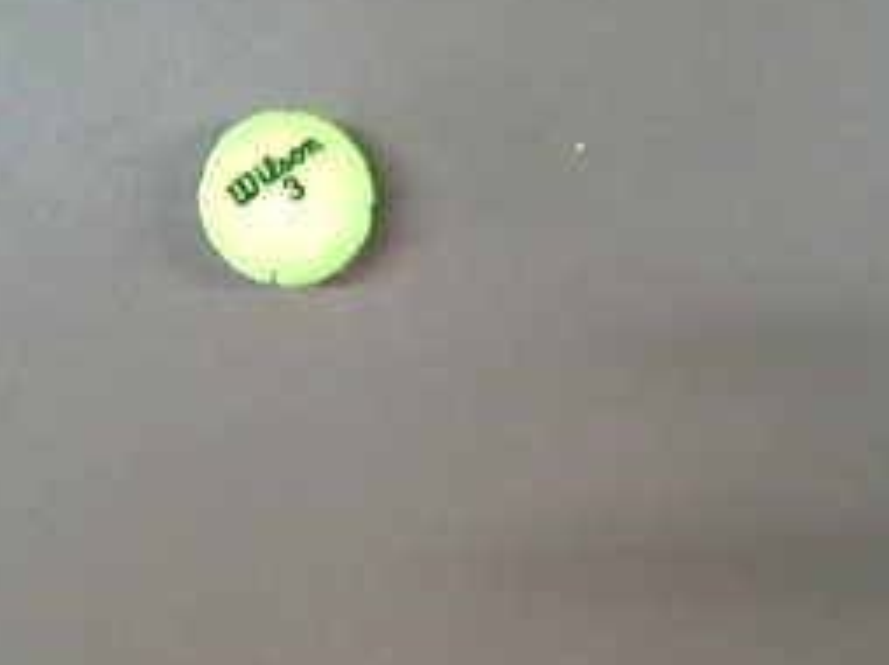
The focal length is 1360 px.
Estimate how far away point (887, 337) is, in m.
0.586
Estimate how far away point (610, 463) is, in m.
0.598
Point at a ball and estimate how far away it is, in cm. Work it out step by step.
Location: (285, 190)
Endpoints: (287, 110), (287, 285)
Size in pixels = 285 - 110 = 175 px
True size ≈ 6.7 cm
Depth = focal length × true size / size in pixels = 1360 × 6.7 / 175 = 52.1 cm
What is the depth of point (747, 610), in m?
0.613
